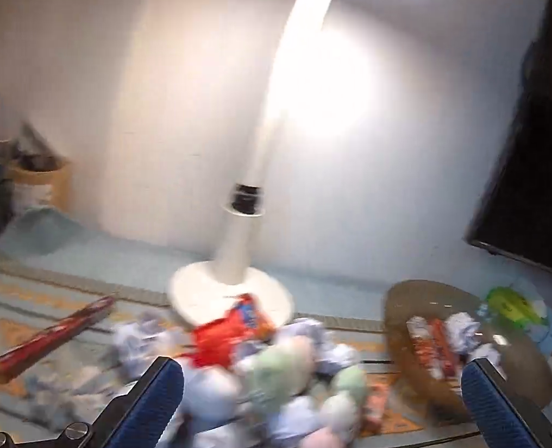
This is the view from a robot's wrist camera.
Measured in 3D, the distance from the red packet at (237, 330) to the long red box at (51, 341) is 196 mm.
Of the long red box at (51, 341) and the surface at (143, 43), the one with the larger depth is the surface at (143, 43).
Given the surface at (529, 214) and the red packet at (237, 330), the farther one from the lens is the surface at (529, 214).
The actual distance between the surface at (137, 262) and the surface at (143, 43) is close to 307 mm.
